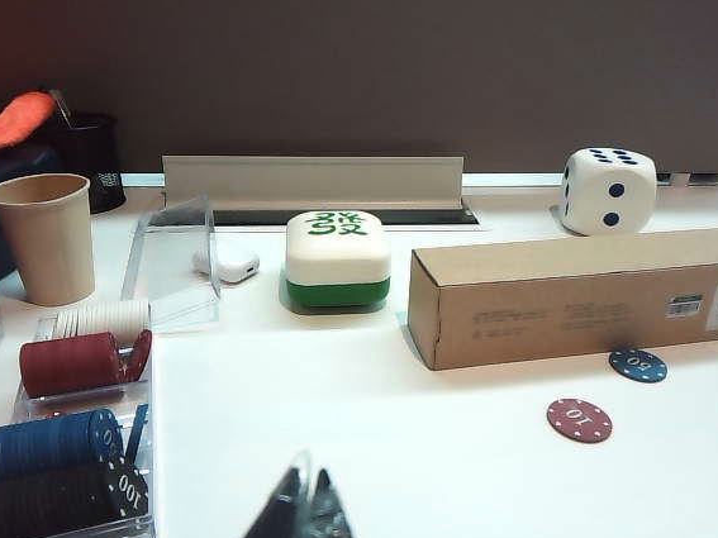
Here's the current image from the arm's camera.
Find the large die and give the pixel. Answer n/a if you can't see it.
x=607, y=190
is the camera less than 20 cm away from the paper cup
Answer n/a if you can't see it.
No.
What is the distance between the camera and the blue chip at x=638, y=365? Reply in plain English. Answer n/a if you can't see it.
The camera sees the blue chip at x=638, y=365 at a depth of 41.3 cm.
